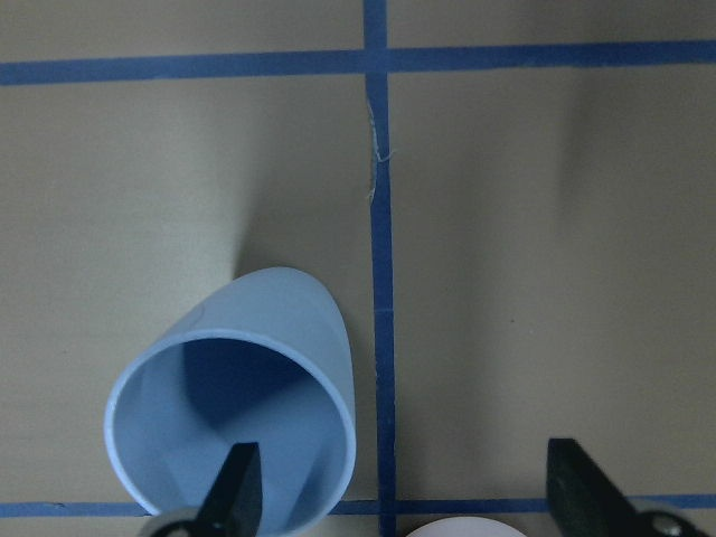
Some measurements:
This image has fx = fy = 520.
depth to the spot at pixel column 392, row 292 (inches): 10.2
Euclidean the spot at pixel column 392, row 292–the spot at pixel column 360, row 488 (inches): 4.7
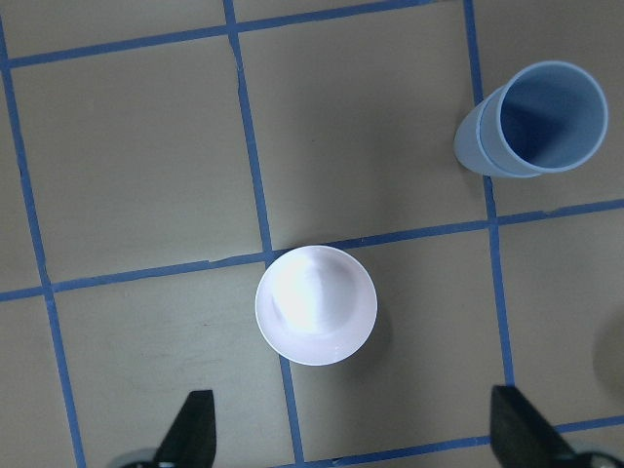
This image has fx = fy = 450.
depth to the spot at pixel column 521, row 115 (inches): 17.0
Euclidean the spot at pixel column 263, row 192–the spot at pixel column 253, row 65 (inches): 5.2
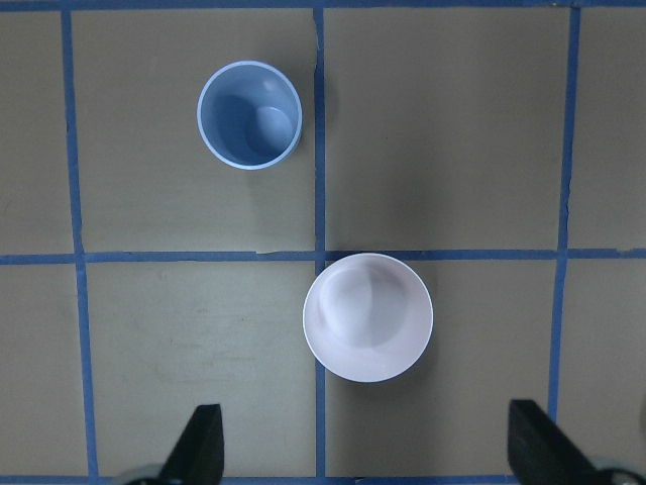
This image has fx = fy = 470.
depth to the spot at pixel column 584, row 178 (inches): 18.0
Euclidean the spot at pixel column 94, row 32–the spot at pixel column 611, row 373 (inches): 24.2
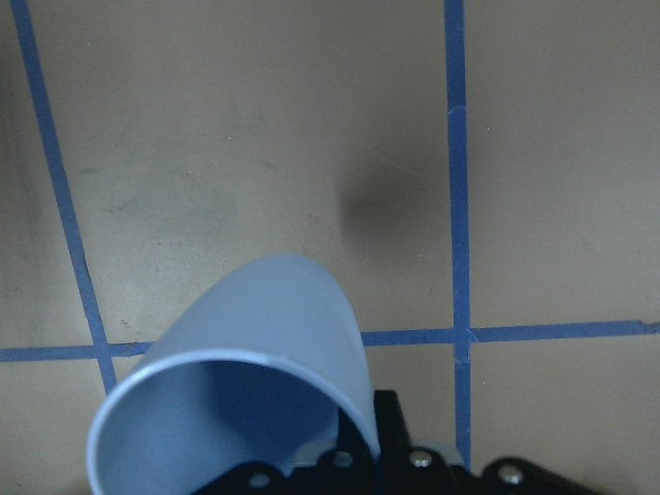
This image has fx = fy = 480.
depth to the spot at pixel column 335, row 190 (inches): 11.0
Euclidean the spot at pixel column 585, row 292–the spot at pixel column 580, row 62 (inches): 5.1
